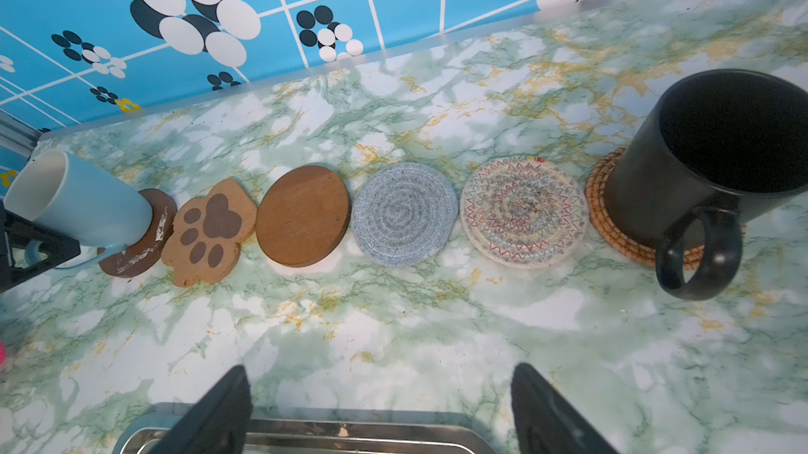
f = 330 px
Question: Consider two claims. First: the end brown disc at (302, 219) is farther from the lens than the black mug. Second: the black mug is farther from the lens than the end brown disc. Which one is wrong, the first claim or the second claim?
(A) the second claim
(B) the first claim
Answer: A

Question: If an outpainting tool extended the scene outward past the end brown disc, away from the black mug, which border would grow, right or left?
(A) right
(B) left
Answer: B

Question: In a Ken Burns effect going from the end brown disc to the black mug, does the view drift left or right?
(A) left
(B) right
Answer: B

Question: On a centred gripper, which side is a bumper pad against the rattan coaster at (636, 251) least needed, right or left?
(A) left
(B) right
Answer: A

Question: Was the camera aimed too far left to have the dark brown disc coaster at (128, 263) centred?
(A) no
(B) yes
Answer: A

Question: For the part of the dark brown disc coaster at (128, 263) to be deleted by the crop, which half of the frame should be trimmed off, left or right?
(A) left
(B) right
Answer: A

